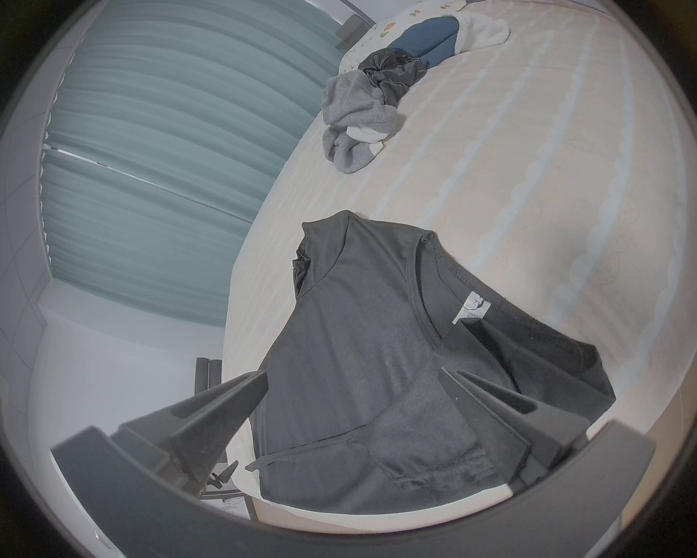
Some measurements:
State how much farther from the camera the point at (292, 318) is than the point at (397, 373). 0.181 m
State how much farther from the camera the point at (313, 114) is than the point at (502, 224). 1.012 m
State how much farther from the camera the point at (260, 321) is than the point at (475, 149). 0.353 m
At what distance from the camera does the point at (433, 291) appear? 0.168 m
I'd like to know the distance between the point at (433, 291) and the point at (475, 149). 0.172 m
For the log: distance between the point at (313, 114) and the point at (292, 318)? 1.562 m
